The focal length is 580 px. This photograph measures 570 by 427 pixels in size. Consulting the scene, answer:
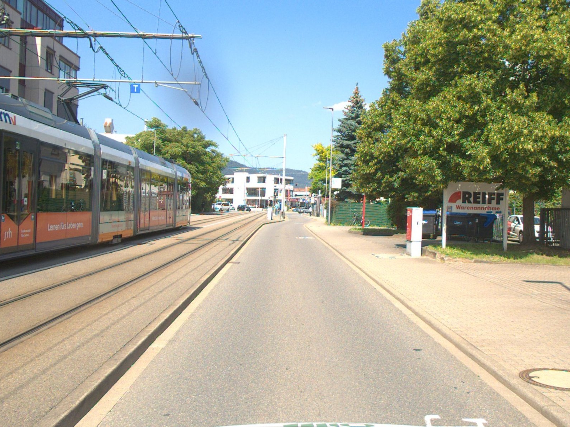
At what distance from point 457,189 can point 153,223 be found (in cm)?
1197

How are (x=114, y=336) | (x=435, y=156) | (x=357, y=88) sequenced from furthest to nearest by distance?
(x=357, y=88), (x=435, y=156), (x=114, y=336)

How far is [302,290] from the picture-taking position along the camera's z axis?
10818 mm

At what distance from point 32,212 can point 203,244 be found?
8316 millimetres

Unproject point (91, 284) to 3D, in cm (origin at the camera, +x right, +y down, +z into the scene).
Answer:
(-325, 113, 973)

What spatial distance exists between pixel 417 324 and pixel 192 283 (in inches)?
176

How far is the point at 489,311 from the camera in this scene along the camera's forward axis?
8.49 m

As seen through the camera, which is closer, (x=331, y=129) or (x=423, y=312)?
(x=423, y=312)

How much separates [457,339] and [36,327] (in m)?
4.80

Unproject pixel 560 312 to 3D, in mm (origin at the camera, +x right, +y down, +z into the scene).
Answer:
(4086, 1401, 8440)

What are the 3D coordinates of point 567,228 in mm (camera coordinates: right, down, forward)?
(10389, 523, 20914)

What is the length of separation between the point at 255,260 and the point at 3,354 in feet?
38.5

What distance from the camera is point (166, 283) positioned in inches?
407

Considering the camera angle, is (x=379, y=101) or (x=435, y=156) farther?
(x=379, y=101)

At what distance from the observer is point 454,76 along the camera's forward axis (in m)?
19.3

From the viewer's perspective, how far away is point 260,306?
354 inches

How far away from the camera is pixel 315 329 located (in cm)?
735

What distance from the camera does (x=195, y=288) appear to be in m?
9.94

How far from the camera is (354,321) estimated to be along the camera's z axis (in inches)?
315

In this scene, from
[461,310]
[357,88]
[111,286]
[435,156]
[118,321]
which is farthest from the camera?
[357,88]

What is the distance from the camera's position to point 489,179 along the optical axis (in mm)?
17042

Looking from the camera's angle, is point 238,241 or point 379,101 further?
point 379,101

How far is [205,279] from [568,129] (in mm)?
11487
